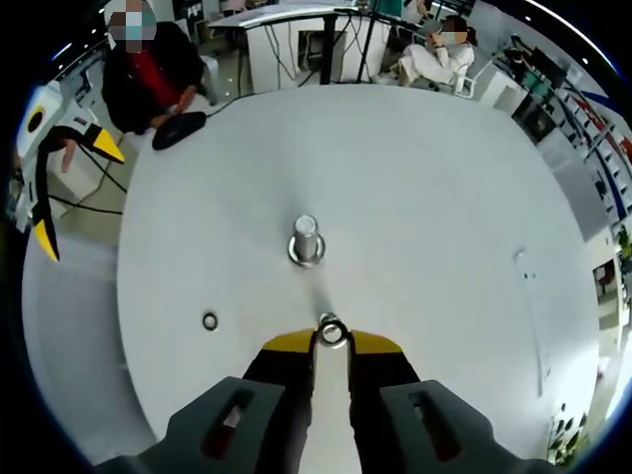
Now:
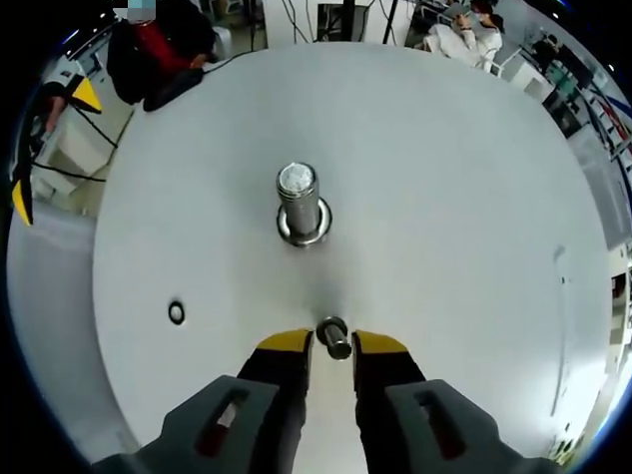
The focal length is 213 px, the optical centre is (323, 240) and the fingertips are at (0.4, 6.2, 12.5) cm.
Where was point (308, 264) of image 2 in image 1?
[311, 280]
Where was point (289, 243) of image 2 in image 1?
[295, 264]
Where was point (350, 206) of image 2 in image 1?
[339, 228]
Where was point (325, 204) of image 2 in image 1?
[321, 235]
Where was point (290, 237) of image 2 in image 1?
[297, 259]
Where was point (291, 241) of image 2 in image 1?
[297, 263]
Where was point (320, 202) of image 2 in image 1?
[317, 234]
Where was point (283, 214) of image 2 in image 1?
[292, 244]
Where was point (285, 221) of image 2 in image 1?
[292, 247]
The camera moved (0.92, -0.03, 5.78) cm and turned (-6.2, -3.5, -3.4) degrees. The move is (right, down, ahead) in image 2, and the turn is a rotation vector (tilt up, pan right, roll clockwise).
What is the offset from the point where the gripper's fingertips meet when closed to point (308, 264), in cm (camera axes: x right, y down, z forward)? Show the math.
In image 1: (311, 280)
Lens distortion: small
Corrected for the turn = (311, 280) rotated by (6.2, 3.5, 3.4) degrees = (322, 256)
Parallax in x = 322 - 308 = 14 px
Pixels from centre = 322 - 323 = -1 px
Depth = (focal length * move right - pixels from centre * move ahead) / parallax = (213 * 0.92 - (-1) * 5.78) / 14 = (195.96 - (-5.78)) / 14 = 201.74 / 14 = 14.4 cm
Right of the camera = (x - centre x) * depth / focal length = (308 - 323) * 14.4 / 213 = -1.0 cm
Down from the camera = (y - centre y) * depth / focal length = (264 - 240) * 14.4 / 213 = 1.6 cm
From the fingertips = (right, down, depth) - fingertips = (-1.0, 1.6, 14.4) - (0.4, 6.2, 12.5) = (-1.4, -4.6, 1.9) cm
Between the fingers? no
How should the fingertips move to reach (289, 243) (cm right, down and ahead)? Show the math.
In image 1: (295, 264)
Lens distortion: small
Corrected for the turn = (295, 264) rotated by (6.2, 3.5, 3.4) degrees = (308, 239)
Parallax in x = 308 - 289 = 19 px
Pixels from centre = 308 - 323 = -15 px
Depth = (focal length * move right - pixels from centre * move ahead) / parallax = (213 * 0.92 - (-15) * 5.78) / 19 = (195.96 - (-86.7)) / 19 = 282.66 / 19 = 14.9 cm
Right of the camera: about -2.5 cm
Down from the camera: about 0.3 cm
From the fingertips = (right, down, depth) - fingertips = (-2.5, 0.3, 14.9) - (0.4, 6.2, 12.5) = (-2.9, -5.9, 2.4) cm
Between the fingers? no
